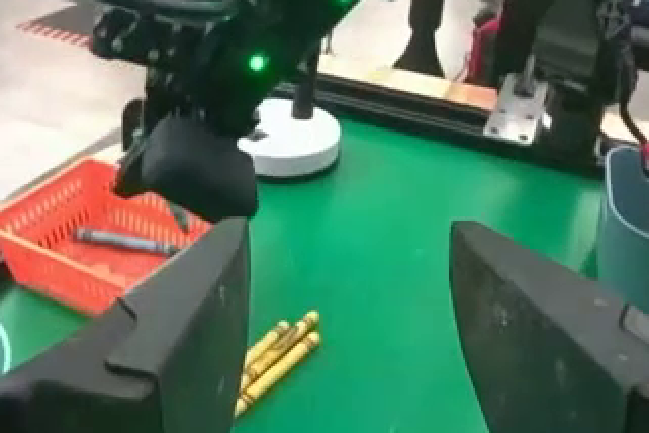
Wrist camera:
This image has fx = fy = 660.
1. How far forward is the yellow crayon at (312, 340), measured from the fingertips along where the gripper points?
26.5 centimetres
